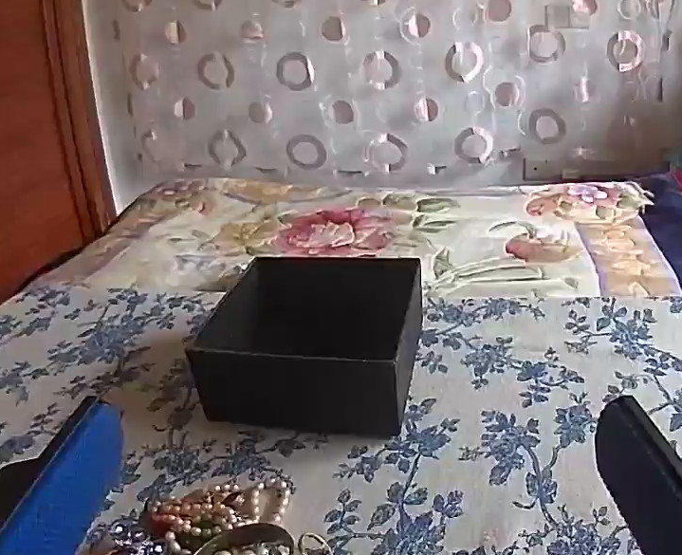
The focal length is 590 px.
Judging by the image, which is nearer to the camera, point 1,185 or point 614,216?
point 1,185

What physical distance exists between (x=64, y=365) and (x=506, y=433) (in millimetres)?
341

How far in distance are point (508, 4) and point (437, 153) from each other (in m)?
0.64

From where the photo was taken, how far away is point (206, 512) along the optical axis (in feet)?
0.93

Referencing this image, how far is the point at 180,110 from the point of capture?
2274mm

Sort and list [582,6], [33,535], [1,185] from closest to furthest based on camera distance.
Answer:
[33,535] → [1,185] → [582,6]

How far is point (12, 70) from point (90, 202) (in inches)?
17.83

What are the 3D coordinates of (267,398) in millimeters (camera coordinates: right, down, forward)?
(-44, 73, 344)

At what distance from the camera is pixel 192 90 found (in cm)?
223.1

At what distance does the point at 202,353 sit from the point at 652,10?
214.4cm

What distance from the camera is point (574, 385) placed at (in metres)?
0.36

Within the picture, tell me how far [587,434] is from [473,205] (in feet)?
3.75

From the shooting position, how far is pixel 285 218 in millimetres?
1444

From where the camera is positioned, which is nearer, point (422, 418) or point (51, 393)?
point (422, 418)

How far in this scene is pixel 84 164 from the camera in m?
1.44

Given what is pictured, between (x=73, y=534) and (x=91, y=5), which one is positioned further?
(x=91, y=5)

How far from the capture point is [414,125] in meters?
2.16

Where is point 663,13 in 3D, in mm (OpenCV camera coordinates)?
(1198, -965, 1770)

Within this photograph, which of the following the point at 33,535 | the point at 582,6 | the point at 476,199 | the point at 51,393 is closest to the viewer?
the point at 33,535

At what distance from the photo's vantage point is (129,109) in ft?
7.56

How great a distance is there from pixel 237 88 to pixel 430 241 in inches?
51.04

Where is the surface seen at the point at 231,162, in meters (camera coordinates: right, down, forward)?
(-0.449, -0.467, 2.340)

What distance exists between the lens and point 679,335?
0.39 metres
